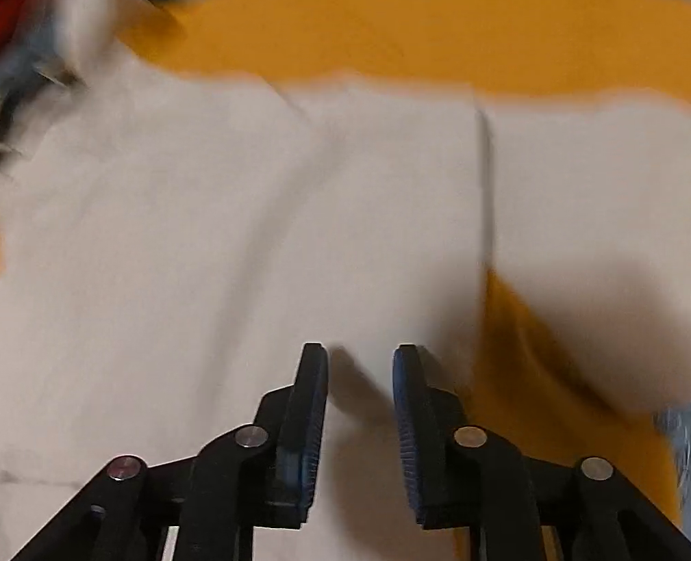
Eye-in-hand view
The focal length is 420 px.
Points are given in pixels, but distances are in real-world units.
how far between the spot at pixel <499, 176> and the spot at pixel <16, 334> Answer: About 10.8in
how far between the spot at pixel <395, 252> and the spot at pixel <122, 354> Answer: About 5.3in
how far between the spot at pixel <575, 454> and the spot at pixel <244, 280> Answer: About 5.5in
How far is the spot at pixel <499, 176> from where the picture was taken? Answer: About 5.8in
Distance of the spot at pixel <122, 354> from the lens? Answer: About 7.0in
The spot at pixel <395, 252> and the spot at pixel <575, 454>: which one is nearer to the camera? Answer: The spot at pixel <575, 454>
What's the depth of the spot at pixel <595, 266> in this frame? Answer: About 4.9in
Which is at less depth: the spot at pixel <16, 334> or the spot at pixel <244, 280>? Answer: The spot at pixel <244, 280>
